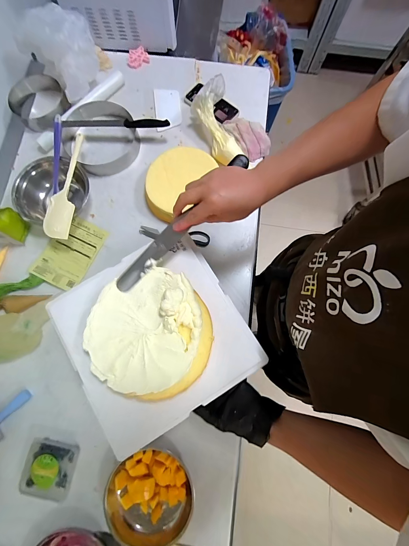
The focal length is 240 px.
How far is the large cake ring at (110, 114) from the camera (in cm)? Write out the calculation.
Edge pixels: (62, 138), (140, 138)
Actual size ≈ 22.5 cm
Size in the image = 140 - 62 = 78 px
Distance from the camera = focal length · actual size / size in the image = 240 · 22.5 / 78 = 69.2 cm
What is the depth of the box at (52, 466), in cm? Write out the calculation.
Edge pixels: (57, 440), (42, 499)
Actual size ≈ 13.1 cm
Size in the image = √((57 - 42)² + (499 - 440)²) = 61 px
Distance from the camera = focal length · actual size / size in the image = 240 · 13.1 / 61 = 51.5 cm
